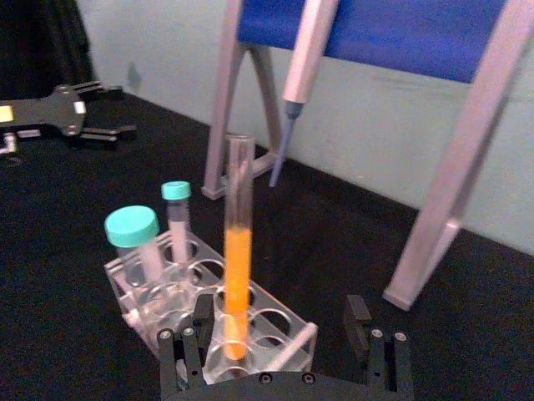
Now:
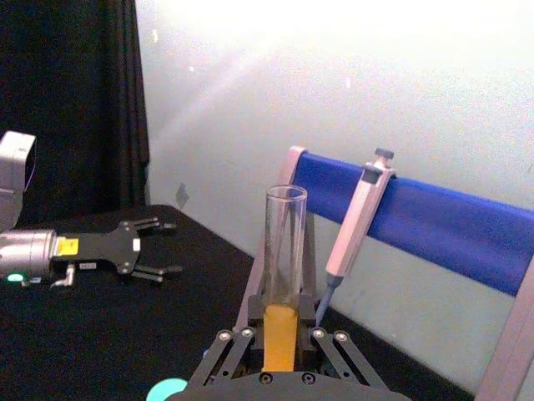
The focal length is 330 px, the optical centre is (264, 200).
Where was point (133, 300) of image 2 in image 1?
[96, 177]
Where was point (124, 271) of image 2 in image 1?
[71, 133]
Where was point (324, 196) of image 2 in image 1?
[277, 22]
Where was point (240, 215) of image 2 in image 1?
[198, 84]
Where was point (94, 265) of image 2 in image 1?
[37, 132]
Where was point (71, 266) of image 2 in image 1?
[9, 134]
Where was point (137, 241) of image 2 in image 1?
[80, 104]
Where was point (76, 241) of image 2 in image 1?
[9, 107]
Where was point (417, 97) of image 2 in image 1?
out of view
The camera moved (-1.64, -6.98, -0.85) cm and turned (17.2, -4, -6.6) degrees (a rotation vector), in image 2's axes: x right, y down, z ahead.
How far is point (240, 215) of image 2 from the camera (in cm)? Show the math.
Match in image 1: (198, 84)
Lens distortion: small
With the camera's turn undone = (198, 84) rotated by (-17.2, 4, 6.6) degrees = (232, 183)
Parallax in y = 183 - 215 = -32 px
Pixels from centre = 183 - 200 = -17 px
Depth = (focal length × move down - pixels from centre × move ahead) / parallax = (330 × (-6.98) - (-17) × (-0.85)) / (-32) = (-2303.4 - 14.45) / (-32) = -2317.85 / (-32) = 72.4 cm
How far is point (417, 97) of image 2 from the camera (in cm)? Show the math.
Match in image 1: out of view, so can't triangulate
Depth ≈ 41.1 cm
